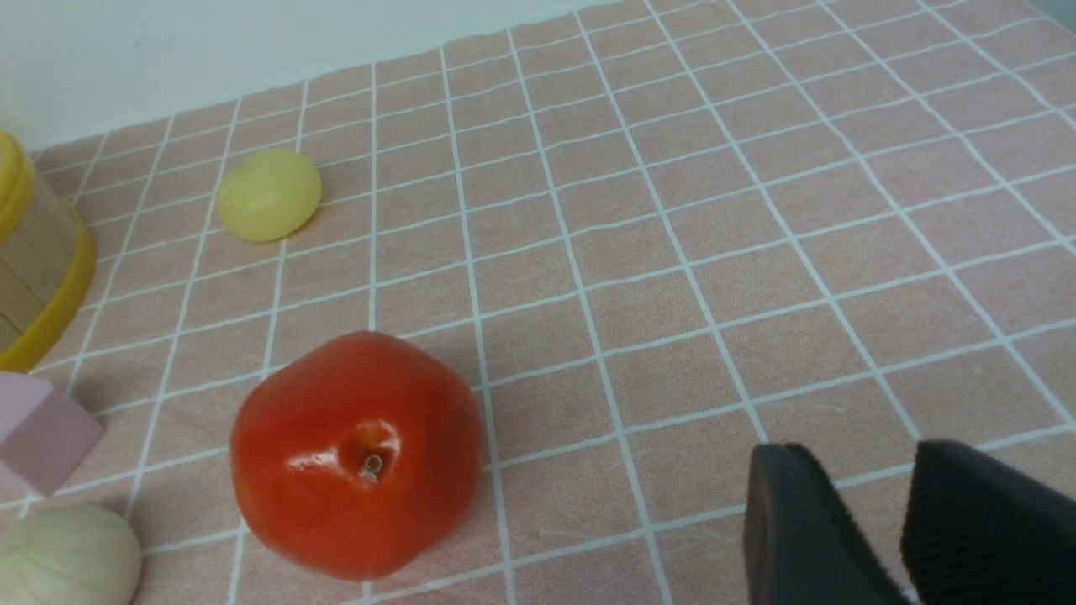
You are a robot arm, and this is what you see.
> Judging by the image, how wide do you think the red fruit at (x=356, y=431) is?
7.6 cm
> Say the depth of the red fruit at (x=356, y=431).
Estimated at 21.6 cm.
